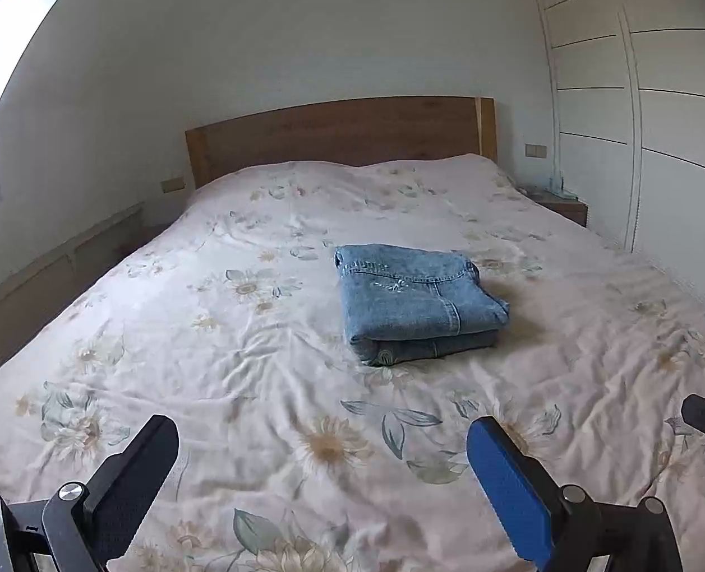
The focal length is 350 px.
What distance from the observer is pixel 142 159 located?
1.992 meters

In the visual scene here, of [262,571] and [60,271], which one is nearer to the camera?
[262,571]

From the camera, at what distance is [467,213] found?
115.0cm

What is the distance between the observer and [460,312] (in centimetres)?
47.6

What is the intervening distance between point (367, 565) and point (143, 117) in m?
2.604

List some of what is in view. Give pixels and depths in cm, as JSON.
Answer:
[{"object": "wooden headboard", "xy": [339, 133], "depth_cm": 189.7}, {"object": "blue denim garment", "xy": [422, 301], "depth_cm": 51.1}, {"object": "bed", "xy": [262, 367], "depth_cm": 49.0}]

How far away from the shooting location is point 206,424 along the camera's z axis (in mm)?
388

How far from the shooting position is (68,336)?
61.2 cm

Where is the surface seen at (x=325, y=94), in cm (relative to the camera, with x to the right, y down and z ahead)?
(-13.6, -113.1, 183.2)

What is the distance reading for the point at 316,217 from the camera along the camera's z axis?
1.243 meters

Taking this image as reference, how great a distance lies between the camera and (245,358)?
20.18 inches

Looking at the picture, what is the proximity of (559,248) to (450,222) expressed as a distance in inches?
14.30

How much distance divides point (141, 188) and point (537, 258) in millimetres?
2387

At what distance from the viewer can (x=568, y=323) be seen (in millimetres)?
518

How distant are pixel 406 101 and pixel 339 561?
205.9 centimetres

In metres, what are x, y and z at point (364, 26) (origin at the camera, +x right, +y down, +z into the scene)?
(0.109, -1.536, 1.630)

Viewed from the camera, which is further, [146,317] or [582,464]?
[146,317]

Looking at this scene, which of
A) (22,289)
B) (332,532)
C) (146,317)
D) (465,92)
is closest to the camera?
(332,532)
